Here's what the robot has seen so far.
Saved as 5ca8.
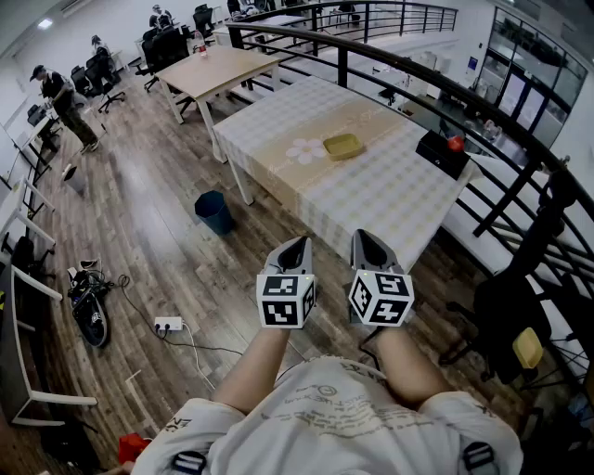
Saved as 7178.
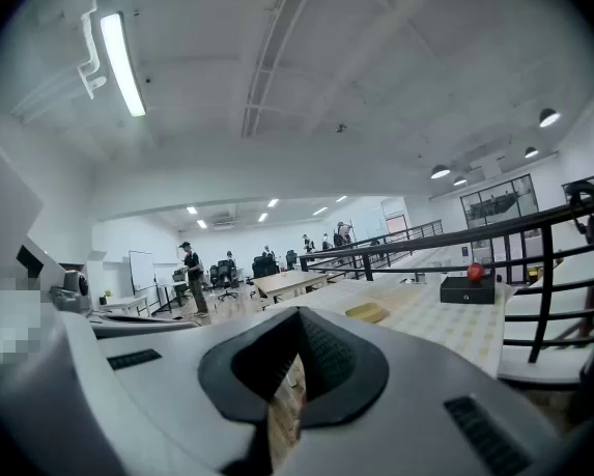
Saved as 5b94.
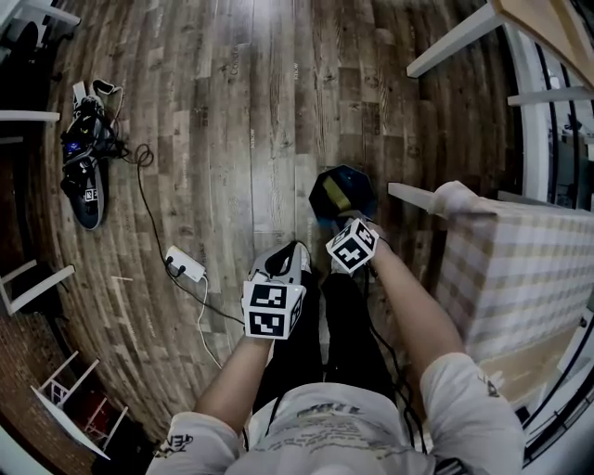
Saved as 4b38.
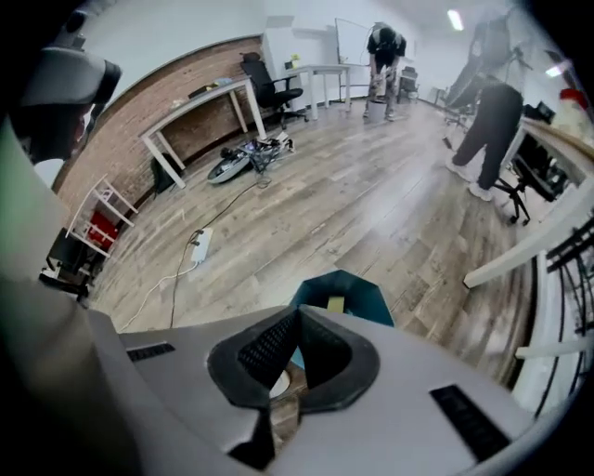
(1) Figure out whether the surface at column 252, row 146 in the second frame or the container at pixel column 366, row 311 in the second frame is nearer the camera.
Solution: container at pixel column 366, row 311 in the second frame
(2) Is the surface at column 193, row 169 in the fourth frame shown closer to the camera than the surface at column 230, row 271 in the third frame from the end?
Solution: yep
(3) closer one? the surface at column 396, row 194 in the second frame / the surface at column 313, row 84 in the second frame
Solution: surface at column 313, row 84 in the second frame
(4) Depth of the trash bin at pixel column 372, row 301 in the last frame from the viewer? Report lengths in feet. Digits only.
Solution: 1.0
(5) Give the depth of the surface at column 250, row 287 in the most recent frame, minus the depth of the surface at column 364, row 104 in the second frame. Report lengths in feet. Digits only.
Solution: -5.5
